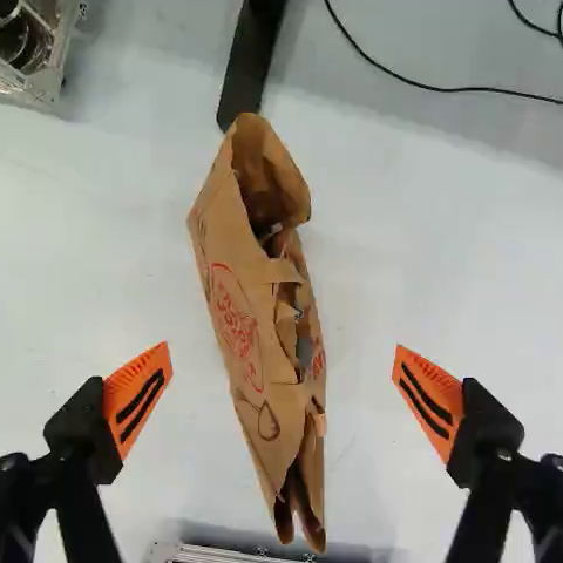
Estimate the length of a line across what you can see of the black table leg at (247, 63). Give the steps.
True size ≈ 6.6 cm
Endpoints: (230, 58), (269, 69)
Size in pixels = √((269 − 230)² + (69 − 58)²) = 41 px
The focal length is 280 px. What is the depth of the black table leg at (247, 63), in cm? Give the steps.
Distance from the camera = focal length × true size / size in pixels = 280 × 6.6 / 41 = 45.1 cm
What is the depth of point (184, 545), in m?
0.599
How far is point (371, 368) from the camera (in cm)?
56.5
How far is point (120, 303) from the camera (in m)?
0.549
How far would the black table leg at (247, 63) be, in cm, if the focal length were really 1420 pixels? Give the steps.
Distance from the camera = focal length × true size / size in pixels = 1420 × 6.6 / 41 = 228.6 cm
